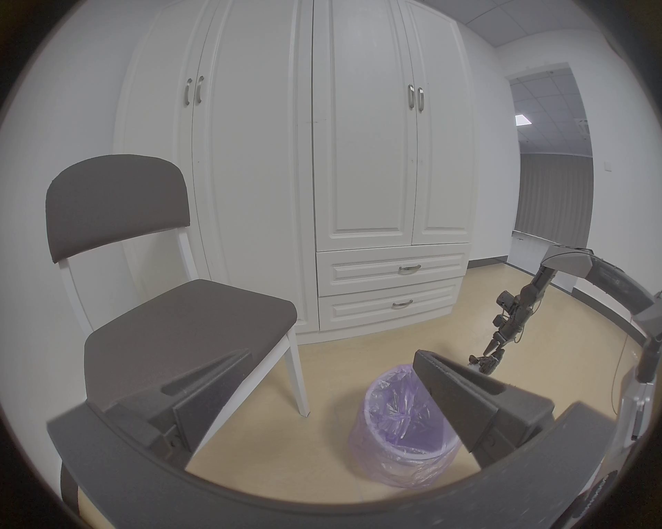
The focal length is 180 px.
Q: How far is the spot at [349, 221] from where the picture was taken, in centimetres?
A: 62.4
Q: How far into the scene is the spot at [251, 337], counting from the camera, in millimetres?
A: 248
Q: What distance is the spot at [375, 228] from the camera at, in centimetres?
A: 65.3
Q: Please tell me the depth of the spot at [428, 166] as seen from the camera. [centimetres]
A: 60.3
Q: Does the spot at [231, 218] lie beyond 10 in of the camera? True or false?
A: true
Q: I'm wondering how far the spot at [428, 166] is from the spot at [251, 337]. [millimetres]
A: 800
